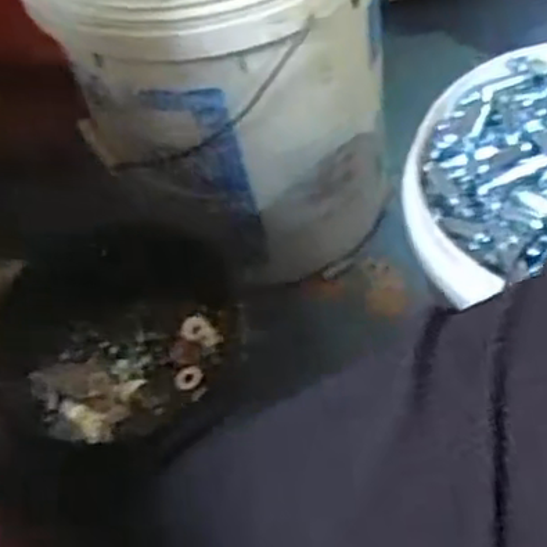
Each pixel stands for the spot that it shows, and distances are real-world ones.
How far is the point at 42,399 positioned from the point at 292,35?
35.7 cm

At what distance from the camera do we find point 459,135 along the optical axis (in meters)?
0.681

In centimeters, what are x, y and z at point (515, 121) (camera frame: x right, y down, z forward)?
(18.8, -11.8, 67.0)

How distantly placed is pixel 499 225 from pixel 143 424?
0.316 metres

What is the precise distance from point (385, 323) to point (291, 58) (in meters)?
0.283

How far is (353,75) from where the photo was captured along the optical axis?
76.5 cm

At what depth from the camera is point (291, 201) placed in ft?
2.682

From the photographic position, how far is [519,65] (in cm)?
69.9

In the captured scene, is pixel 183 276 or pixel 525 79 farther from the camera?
pixel 183 276

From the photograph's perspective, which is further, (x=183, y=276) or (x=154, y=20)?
(x=183, y=276)

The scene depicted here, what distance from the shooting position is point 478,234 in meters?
0.630

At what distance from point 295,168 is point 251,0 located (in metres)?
0.181

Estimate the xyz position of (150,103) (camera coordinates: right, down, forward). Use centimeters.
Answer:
(-9.8, -13.8, 71.9)

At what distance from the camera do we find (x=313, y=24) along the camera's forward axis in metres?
0.672

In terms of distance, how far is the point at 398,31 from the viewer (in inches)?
45.52

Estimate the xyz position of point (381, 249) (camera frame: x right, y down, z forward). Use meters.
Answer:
(0.115, -0.025, 0.935)

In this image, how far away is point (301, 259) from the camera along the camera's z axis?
89.5cm

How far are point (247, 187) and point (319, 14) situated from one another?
0.176 meters

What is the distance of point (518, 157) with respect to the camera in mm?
643

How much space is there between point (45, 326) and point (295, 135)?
0.991 feet
